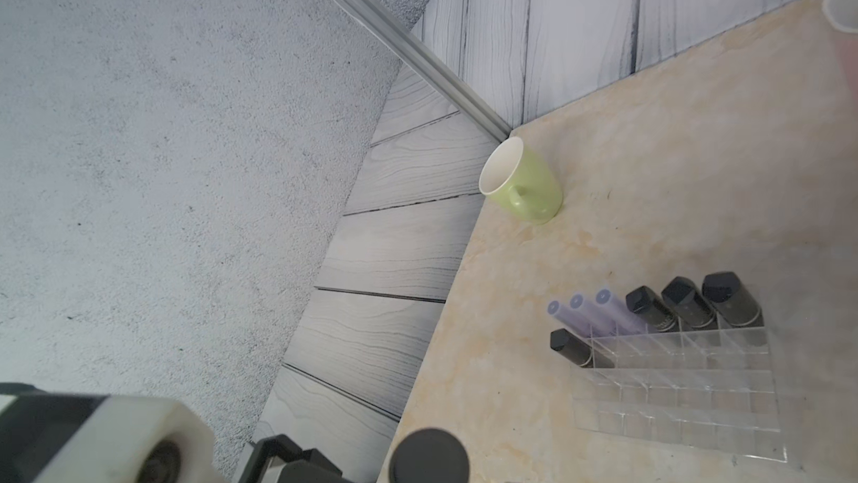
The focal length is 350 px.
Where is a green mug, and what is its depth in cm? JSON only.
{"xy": [523, 183], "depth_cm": 44.8}
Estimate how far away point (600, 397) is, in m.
0.347
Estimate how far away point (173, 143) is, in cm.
47.2
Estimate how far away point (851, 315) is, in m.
0.232
